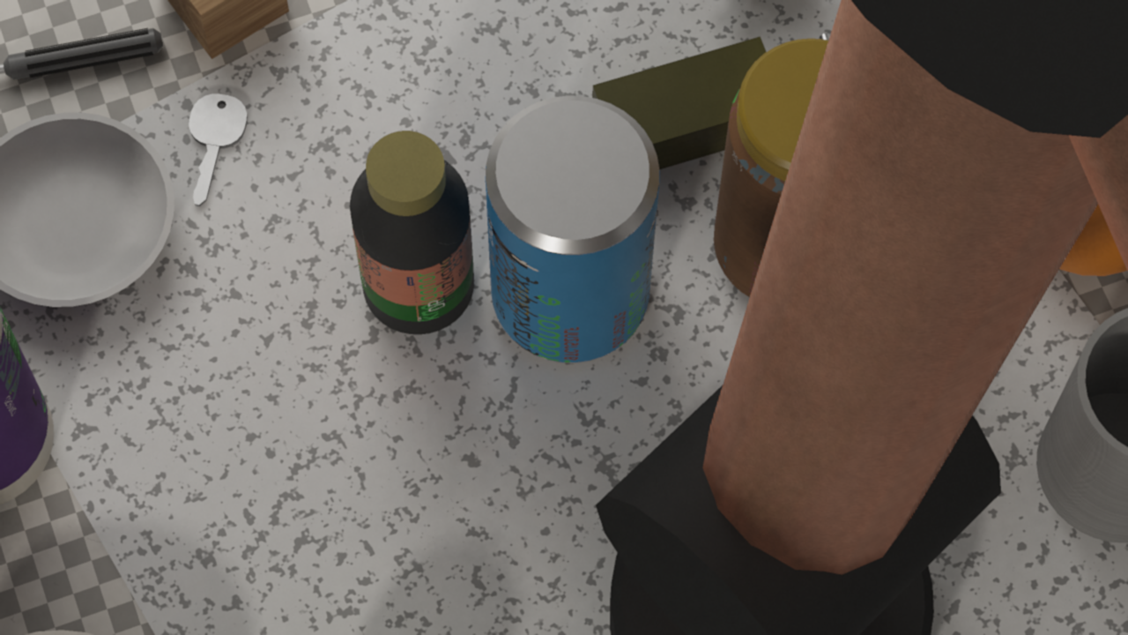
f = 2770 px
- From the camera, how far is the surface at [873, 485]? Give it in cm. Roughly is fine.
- Approx. 82 centimeters
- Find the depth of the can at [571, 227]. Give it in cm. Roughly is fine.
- Approx. 104 centimeters
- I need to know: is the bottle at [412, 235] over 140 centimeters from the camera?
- No
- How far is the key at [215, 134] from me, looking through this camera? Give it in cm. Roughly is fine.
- Approx. 118 centimeters
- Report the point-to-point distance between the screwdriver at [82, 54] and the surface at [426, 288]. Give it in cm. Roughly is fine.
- Approx. 20 centimeters
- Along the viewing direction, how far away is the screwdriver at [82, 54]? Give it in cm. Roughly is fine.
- Approx. 119 centimeters
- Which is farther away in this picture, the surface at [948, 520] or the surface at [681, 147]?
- The surface at [681, 147]
